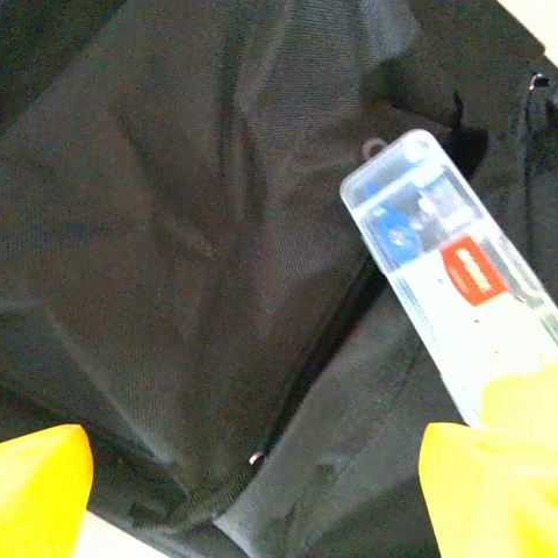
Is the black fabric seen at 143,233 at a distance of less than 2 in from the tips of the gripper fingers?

No.

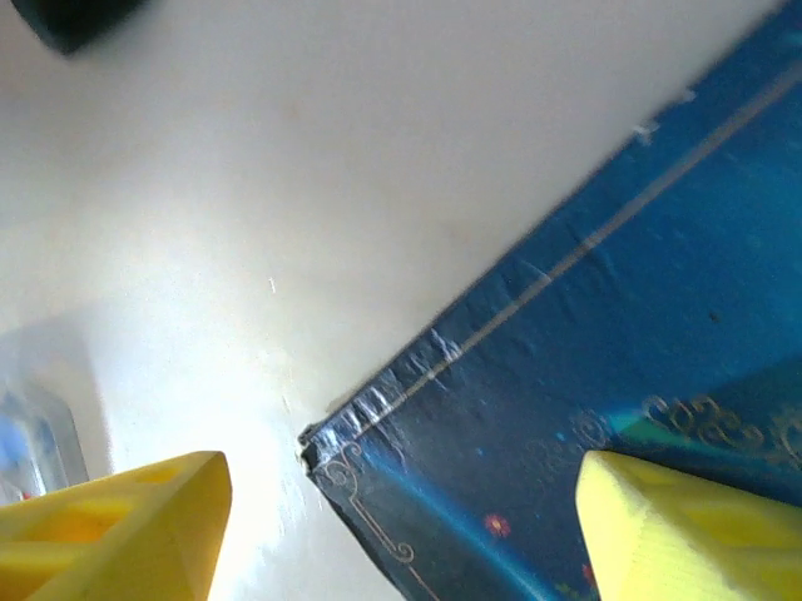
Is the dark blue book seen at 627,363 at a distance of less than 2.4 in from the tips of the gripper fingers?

Yes.

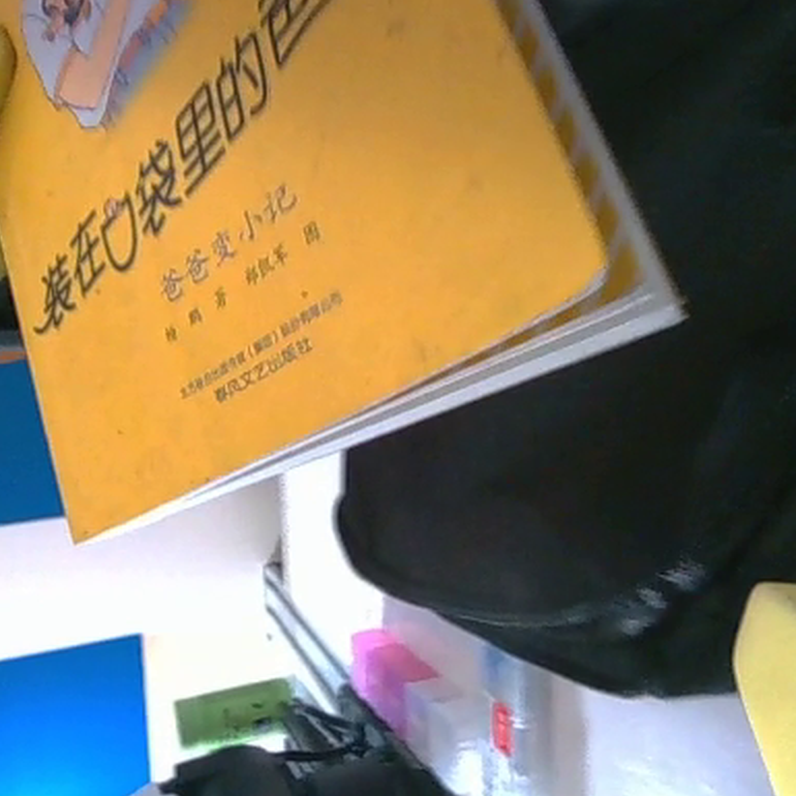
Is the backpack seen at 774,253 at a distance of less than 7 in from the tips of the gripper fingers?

Yes.

